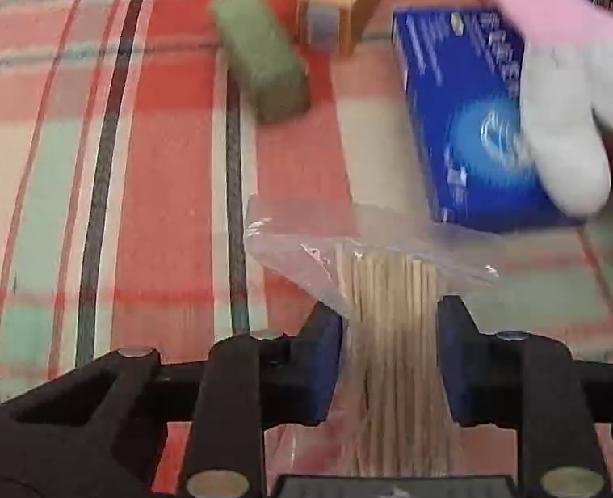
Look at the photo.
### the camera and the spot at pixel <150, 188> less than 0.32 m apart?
Yes

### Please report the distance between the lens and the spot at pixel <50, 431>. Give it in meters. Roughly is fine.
0.07

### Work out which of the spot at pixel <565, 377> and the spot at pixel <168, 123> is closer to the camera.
spot at pixel <565, 377>

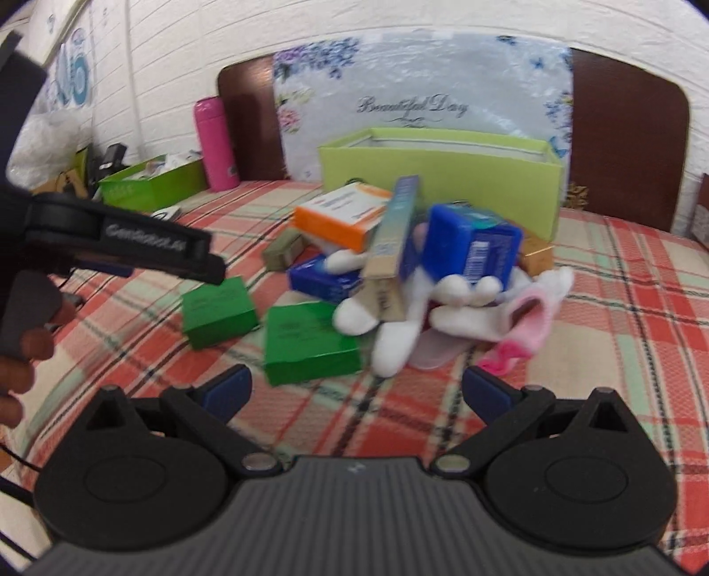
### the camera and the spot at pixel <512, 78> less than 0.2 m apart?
No

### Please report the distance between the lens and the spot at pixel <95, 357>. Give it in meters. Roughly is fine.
0.22

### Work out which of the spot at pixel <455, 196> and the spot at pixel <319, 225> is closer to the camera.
spot at pixel <319, 225>

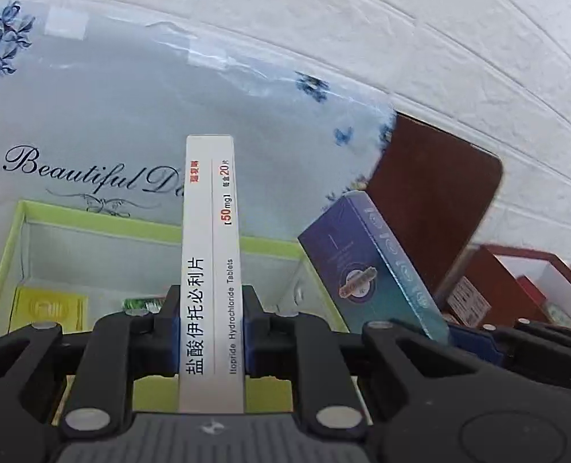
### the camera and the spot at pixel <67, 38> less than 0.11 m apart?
No

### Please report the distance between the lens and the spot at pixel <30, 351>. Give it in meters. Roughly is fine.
0.08

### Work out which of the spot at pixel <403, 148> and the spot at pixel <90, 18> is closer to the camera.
spot at pixel <90, 18>

